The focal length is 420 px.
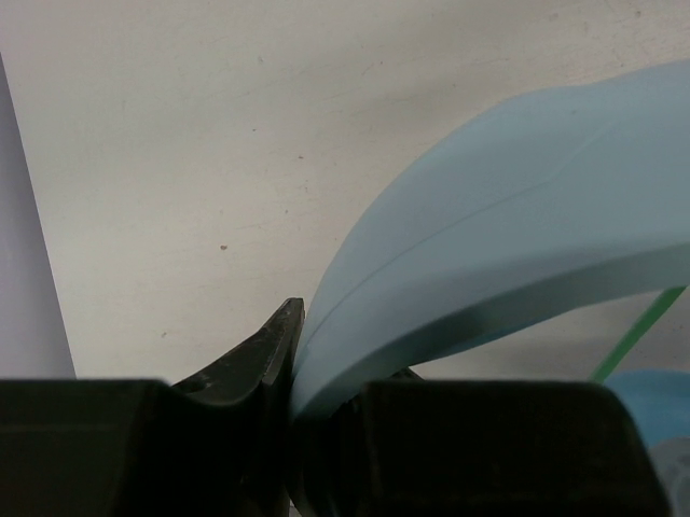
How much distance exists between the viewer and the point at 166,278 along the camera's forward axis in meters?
0.40

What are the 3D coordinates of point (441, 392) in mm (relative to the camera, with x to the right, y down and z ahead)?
(8, 10, 33)

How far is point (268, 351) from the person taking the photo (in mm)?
96

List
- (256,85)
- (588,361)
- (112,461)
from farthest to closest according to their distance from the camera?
(256,85) → (588,361) → (112,461)

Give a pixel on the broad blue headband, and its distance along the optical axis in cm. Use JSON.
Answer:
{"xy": [518, 238], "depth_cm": 5.9}

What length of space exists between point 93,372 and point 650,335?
20.24 inches

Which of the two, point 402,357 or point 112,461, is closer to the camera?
point 112,461

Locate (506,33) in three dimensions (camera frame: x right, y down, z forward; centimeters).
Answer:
(10.1, -13.7, 25.1)

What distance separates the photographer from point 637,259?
0.176ft

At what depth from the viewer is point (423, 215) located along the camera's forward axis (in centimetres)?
7.0

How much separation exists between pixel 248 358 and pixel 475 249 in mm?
54

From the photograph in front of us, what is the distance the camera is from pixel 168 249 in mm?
392

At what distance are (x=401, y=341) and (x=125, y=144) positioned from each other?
41.0 centimetres

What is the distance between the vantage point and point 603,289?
0.186 ft

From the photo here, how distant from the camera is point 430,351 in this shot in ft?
0.22

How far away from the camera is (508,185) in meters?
0.06

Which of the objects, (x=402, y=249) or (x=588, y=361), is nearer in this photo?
(x=402, y=249)

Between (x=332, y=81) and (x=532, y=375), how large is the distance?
0.797 ft
